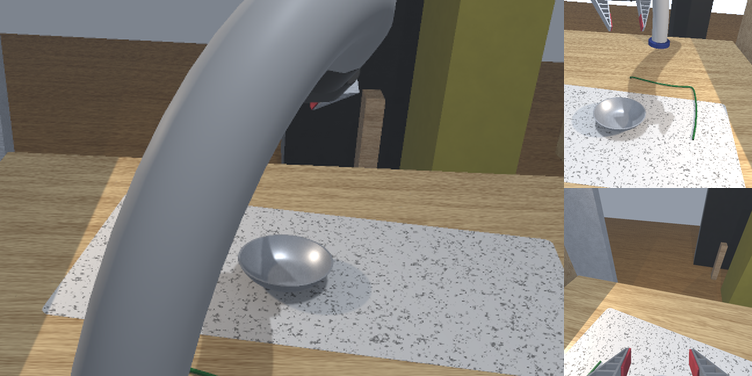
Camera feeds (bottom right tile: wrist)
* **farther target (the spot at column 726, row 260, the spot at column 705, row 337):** spot at column 726, row 260
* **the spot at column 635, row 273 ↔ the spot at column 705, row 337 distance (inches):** 75.8
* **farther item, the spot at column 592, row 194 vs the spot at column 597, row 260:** spot at column 597, row 260
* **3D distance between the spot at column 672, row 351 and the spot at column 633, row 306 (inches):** 8.0
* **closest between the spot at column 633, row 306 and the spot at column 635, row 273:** spot at column 633, row 306
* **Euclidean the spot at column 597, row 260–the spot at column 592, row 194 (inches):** 21.6
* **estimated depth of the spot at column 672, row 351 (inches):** 15.2
